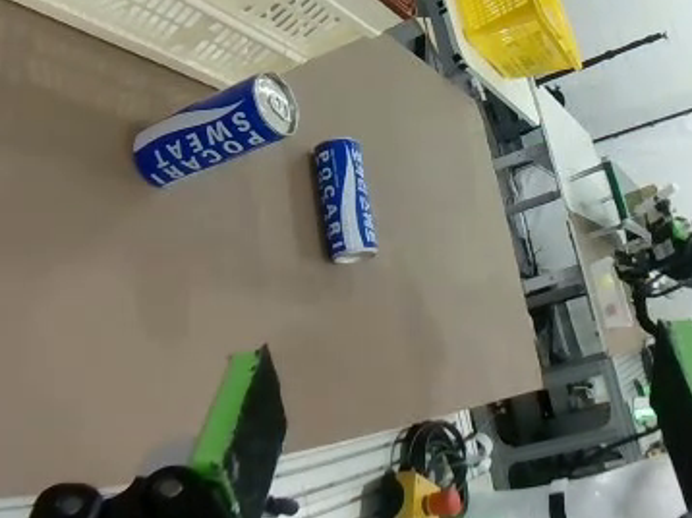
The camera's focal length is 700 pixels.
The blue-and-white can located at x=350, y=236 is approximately 5.3 centimeters in width.
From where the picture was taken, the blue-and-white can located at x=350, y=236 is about 73.6 centimeters away.
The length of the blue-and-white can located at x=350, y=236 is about 13.5 centimeters.
